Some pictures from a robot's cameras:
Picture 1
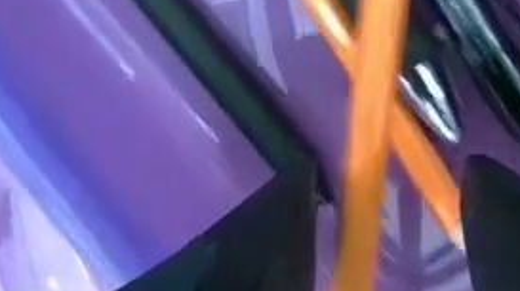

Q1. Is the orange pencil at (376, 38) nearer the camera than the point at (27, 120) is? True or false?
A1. True.

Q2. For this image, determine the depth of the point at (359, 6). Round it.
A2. 12 centimeters.

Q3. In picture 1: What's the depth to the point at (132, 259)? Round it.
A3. 13 centimeters.

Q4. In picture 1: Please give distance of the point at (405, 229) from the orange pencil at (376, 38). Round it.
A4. 5 centimeters.

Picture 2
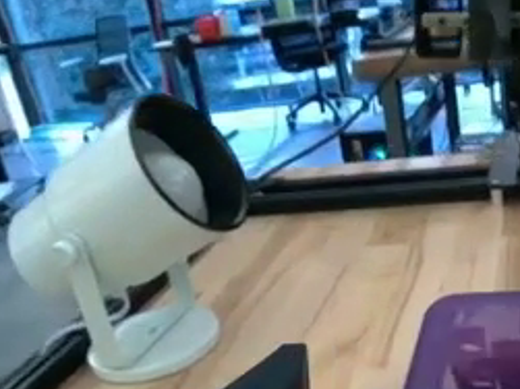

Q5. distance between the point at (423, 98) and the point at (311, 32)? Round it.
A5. 120 centimeters.

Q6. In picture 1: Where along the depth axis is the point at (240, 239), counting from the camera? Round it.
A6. 8 centimeters.

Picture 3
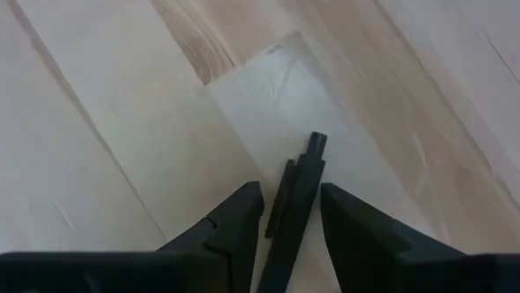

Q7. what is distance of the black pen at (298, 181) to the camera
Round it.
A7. 10 centimeters.

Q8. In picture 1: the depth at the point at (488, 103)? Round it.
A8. 12 centimeters.

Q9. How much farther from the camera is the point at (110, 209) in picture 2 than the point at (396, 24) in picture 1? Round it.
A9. 36 centimeters.

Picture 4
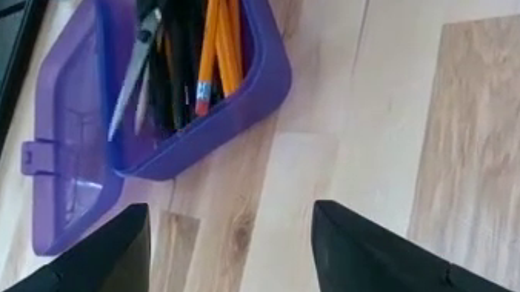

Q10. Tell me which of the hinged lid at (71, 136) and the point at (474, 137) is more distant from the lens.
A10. The hinged lid at (71, 136).

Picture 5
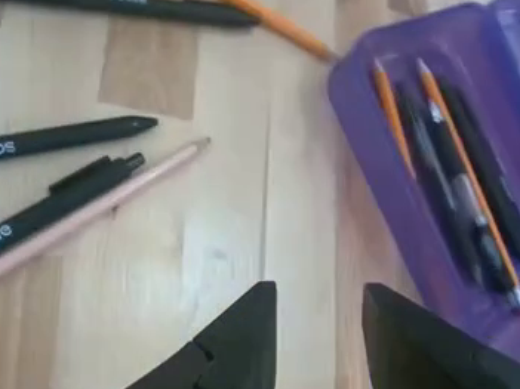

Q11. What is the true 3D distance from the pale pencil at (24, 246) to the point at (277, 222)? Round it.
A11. 12 centimeters.

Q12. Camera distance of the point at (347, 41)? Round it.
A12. 31 centimeters.

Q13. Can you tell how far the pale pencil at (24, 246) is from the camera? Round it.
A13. 20 centimeters.

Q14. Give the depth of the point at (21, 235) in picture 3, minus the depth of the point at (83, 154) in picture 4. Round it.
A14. -34 centimeters.

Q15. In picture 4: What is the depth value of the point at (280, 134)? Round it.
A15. 30 centimeters.

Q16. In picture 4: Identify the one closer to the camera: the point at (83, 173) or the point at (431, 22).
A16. The point at (431, 22).

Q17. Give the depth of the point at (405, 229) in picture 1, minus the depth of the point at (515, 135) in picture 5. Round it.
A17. -21 centimeters.

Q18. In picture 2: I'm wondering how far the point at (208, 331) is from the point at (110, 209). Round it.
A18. 13 centimeters.

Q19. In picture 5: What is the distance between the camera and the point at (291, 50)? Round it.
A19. 29 centimeters.

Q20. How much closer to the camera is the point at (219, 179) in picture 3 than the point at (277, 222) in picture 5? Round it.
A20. 16 centimeters.

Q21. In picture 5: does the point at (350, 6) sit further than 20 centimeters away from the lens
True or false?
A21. True.

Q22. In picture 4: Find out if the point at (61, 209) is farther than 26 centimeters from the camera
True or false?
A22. True.

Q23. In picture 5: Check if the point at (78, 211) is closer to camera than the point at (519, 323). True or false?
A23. True.

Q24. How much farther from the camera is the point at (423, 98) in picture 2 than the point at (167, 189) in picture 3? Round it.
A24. 276 centimeters.

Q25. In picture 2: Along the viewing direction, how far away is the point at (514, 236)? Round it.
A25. 59 centimeters.

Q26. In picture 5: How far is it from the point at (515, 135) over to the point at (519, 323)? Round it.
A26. 13 centimeters.

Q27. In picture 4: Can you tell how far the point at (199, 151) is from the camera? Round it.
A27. 31 centimeters.

